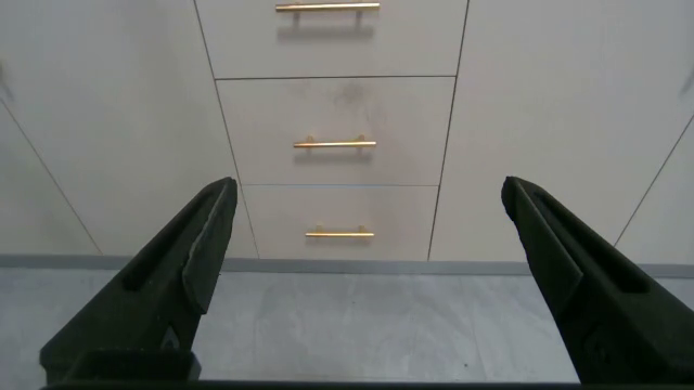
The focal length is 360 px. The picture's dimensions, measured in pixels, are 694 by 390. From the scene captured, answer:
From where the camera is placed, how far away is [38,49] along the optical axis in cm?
58.5

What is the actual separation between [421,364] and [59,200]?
0.917 m

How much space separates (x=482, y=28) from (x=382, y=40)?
15.4 centimetres

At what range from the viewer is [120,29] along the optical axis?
21.94 inches

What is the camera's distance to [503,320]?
0.834 metres

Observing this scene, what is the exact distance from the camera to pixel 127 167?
0.742 m

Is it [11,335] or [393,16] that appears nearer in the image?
[393,16]

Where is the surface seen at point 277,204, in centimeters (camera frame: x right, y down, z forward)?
(-15.4, 2.3, 78.8)

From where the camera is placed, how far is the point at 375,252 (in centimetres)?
88.5

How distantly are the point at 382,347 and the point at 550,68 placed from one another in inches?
25.78

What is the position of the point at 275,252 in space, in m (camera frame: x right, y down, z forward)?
(-0.179, 0.152, 0.903)

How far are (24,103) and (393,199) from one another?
0.739m

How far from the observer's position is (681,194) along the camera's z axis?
74.5cm

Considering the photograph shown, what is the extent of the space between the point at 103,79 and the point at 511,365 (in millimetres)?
988

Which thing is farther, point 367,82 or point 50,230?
point 50,230

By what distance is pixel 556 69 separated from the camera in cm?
57.8

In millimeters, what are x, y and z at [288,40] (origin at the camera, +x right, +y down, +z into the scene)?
(-91, -244, 559)

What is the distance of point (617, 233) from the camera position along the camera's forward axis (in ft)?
2.747

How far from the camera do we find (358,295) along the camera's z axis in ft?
2.971

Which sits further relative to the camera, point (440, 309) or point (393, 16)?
point (440, 309)

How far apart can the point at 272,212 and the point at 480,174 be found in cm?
45.9
